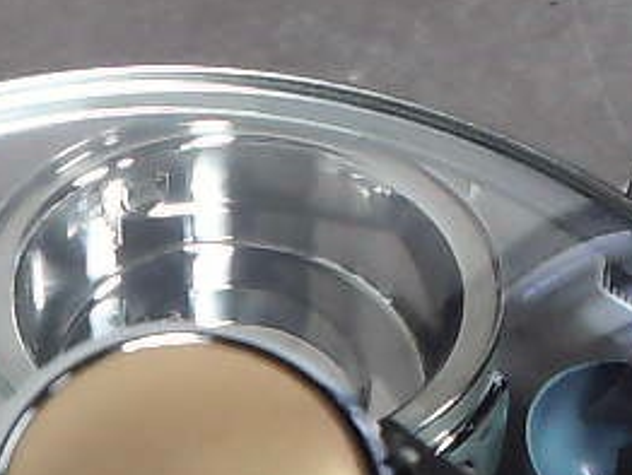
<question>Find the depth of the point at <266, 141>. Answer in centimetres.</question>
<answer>approximately 21.5 centimetres</answer>
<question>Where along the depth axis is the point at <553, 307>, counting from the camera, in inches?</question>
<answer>approximately 8.5 inches</answer>
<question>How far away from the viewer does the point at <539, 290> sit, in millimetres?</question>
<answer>approximately 217 millimetres</answer>
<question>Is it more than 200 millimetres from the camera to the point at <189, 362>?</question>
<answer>nope</answer>
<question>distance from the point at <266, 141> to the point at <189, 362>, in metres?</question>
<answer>approximately 0.108 metres</answer>
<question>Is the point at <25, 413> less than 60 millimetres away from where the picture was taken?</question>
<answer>nope</answer>
